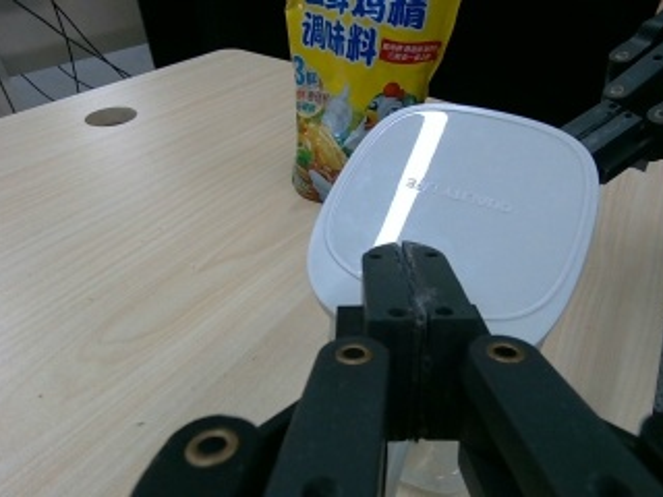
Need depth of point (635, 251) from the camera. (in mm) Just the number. 310
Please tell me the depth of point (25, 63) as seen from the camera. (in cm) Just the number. 150.6
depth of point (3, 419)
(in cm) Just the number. 21.9
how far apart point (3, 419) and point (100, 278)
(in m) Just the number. 0.095
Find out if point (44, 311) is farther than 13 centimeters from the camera Yes.
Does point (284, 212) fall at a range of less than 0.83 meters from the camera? Yes.
